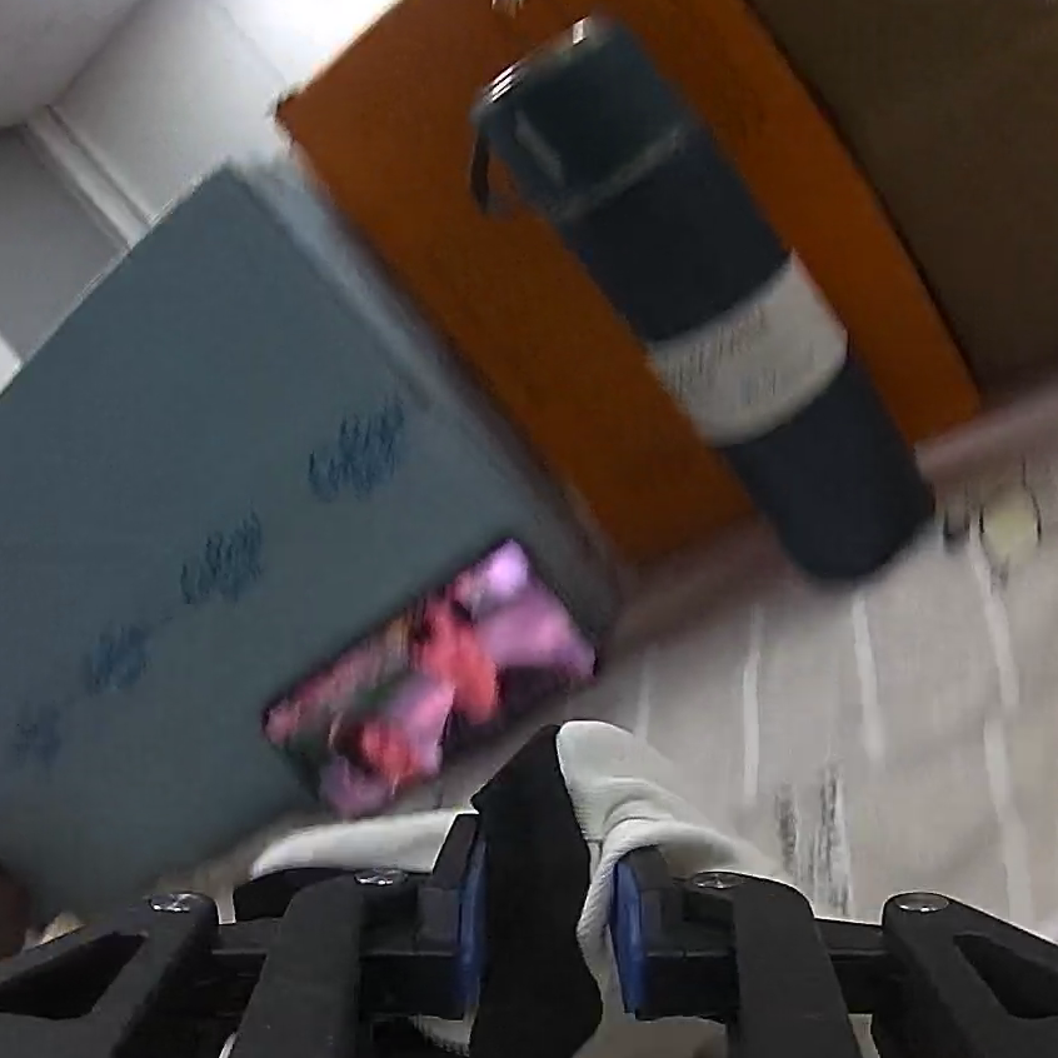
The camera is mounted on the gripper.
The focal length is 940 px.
- Locate the dark blue bottle and estimate the distance from the camera (cm).
- (698, 309), 29.7 centimeters
- Locate the grey-blue box with one point.
- (135, 559)
